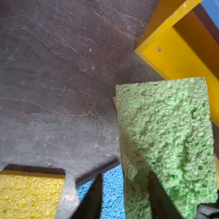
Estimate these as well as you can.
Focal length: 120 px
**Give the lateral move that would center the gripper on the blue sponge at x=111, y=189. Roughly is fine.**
2cm to the left to line up with the blue sponge at x=111, y=189.

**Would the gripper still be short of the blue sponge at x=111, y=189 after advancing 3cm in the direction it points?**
Yes.

